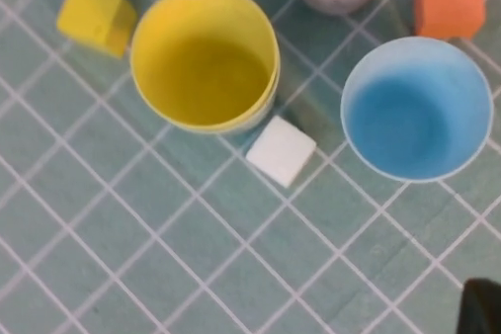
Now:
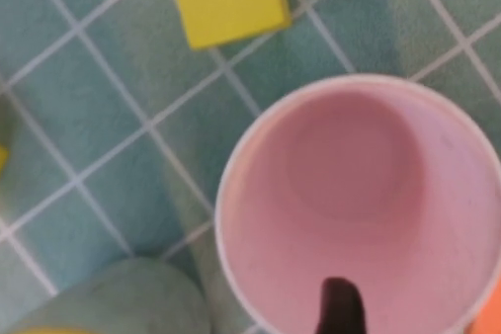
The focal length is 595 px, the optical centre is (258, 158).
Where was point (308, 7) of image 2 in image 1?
out of view
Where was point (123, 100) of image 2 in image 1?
out of view
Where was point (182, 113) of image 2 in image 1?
out of view
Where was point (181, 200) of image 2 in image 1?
hidden
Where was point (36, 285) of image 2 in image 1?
hidden
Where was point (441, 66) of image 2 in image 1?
out of view
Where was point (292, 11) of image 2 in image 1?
out of view
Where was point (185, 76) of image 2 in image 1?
out of view
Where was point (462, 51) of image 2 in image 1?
out of view
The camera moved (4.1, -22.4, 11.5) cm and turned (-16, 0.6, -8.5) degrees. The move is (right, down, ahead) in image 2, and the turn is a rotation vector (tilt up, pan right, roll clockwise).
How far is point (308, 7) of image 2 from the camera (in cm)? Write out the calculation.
In image 1: out of view, so can't triangulate
Estimated depth: about 23.4 cm
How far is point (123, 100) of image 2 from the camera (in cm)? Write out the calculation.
In image 1: out of view, so can't triangulate
Estimated depth: about 24.8 cm
